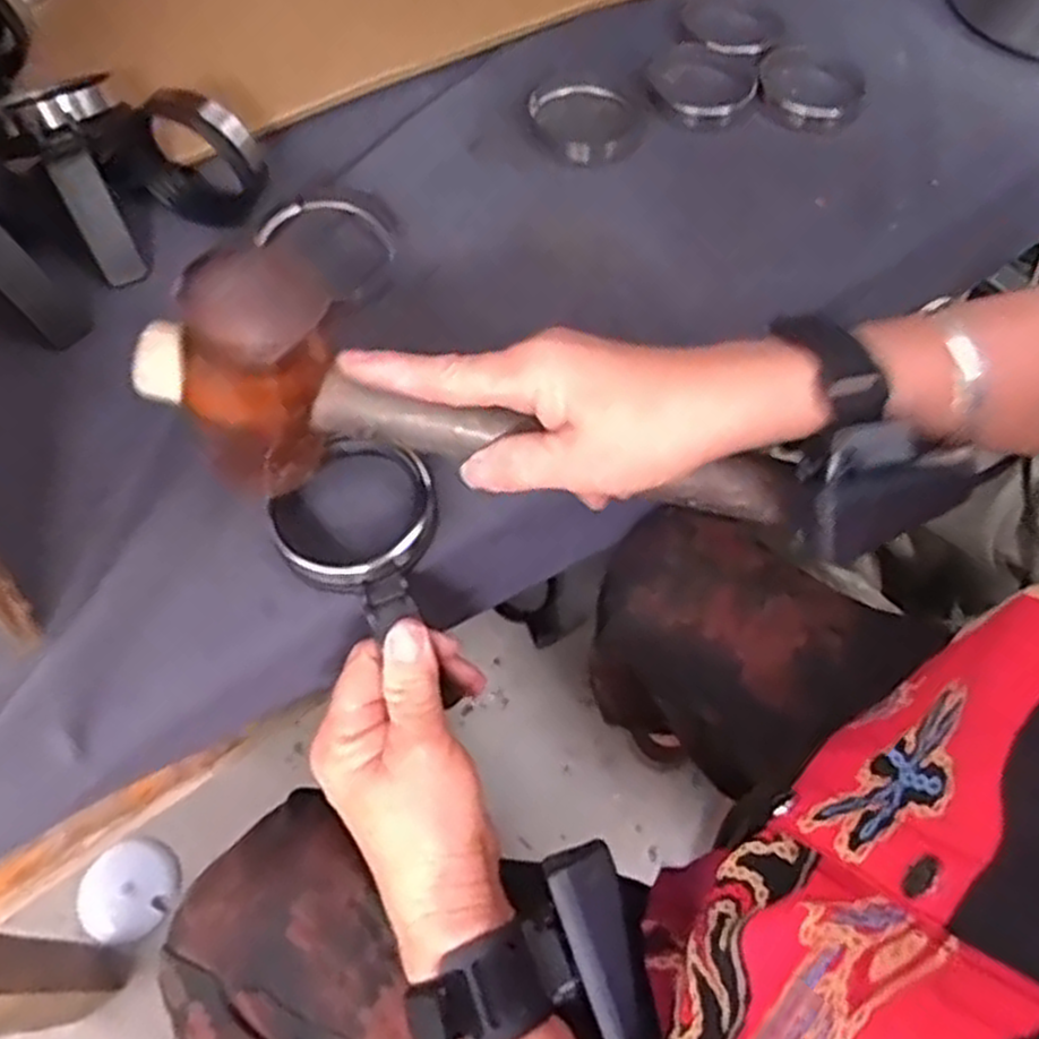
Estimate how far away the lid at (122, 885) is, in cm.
73.7
